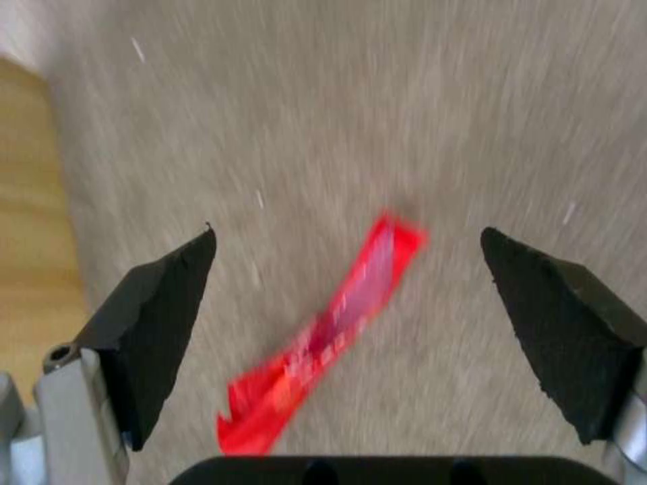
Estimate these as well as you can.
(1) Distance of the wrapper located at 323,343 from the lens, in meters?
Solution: Maybe 0.295 m.
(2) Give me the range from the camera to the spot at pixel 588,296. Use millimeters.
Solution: Its depth is about 79 mm.
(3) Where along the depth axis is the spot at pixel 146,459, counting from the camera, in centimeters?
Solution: It's 39.6 cm away.
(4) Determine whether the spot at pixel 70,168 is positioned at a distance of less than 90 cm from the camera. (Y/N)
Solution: Y.
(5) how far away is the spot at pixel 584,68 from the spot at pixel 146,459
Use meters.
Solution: About 0.537 m apart.
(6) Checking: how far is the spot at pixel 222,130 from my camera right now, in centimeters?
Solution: It's 38.5 cm away.
